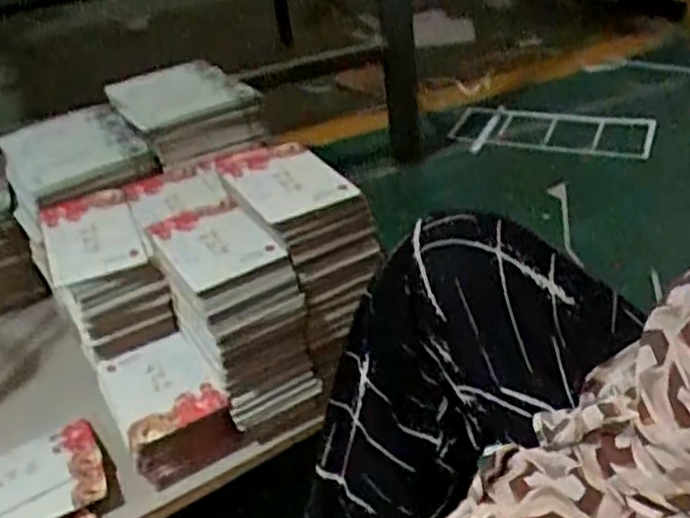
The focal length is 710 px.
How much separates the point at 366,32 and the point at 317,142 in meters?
0.333

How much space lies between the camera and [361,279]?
2.197ft

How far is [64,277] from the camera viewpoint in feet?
2.182

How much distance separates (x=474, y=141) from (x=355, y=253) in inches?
33.20

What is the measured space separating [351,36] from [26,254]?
67.6cm

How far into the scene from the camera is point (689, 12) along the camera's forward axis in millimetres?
1698

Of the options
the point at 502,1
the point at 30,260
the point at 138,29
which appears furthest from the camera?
the point at 502,1

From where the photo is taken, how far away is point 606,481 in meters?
0.334

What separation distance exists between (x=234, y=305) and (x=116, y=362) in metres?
0.190

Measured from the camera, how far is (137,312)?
0.713 m

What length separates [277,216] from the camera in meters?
0.606

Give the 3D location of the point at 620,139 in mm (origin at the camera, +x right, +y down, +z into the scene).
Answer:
(561, -244, 1443)

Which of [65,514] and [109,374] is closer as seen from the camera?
[65,514]

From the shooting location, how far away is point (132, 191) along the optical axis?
0.777m

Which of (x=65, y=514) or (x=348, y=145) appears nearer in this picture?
(x=65, y=514)

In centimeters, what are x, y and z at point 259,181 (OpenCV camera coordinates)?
(-7.9, -7.1, 65.2)

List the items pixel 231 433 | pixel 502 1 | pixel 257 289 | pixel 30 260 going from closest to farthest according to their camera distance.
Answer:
pixel 257 289
pixel 231 433
pixel 30 260
pixel 502 1

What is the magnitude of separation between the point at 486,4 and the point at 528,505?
78.61 inches

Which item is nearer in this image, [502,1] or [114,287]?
[114,287]

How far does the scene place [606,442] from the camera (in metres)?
0.350

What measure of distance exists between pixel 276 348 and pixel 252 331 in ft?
0.128

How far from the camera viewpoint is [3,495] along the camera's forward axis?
25.63 inches

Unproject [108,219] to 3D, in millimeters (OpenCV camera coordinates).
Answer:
(-245, -41, 736)
